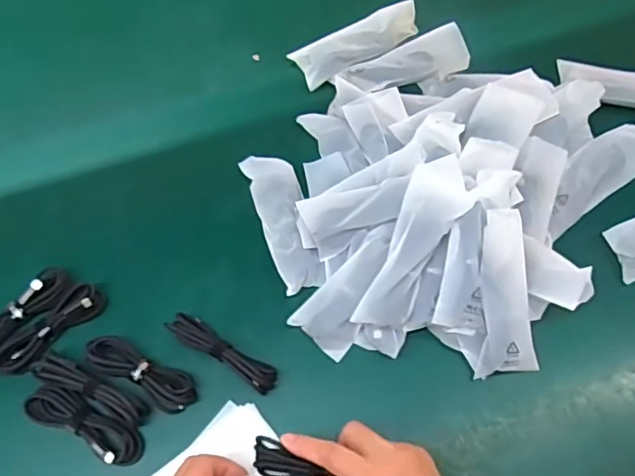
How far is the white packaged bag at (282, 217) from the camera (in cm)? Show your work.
Edges: (262, 157), (309, 287)
Real size: about 14.1 cm
Size in the image = sqrt((309 - 262)^2 + (287 - 157)^2) = 138 px
Focal length: about 570 px
Distance from the camera = focal length * real size / size in the image = 570 * 14.1 / 138 = 58.2 cm
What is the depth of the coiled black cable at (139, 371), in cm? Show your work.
Edges: (86, 343), (196, 401)
Real size: about 11.4 cm
Size in the image = sqrt((196 - 86)^2 + (401 - 343)^2) = 124 px
Distance from the camera = focal length * real size / size in the image = 570 * 11.4 / 124 = 52.4 cm
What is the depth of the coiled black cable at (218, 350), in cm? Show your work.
Edges: (172, 320), (275, 386)
Real size: about 11.4 cm
Size in the image = sqrt((275 - 172)^2 + (386 - 320)^2) = 122 px
Distance from the camera = focal length * real size / size in the image = 570 * 11.4 / 122 = 53.3 cm
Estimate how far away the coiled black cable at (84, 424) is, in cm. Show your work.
Edges: (32, 394), (140, 458)
Real size: about 11.3 cm
Size in the image = sqrt((140 - 32)^2 + (458 - 394)^2) = 126 px
Distance from the camera = focal length * real size / size in the image = 570 * 11.3 / 126 = 51.1 cm
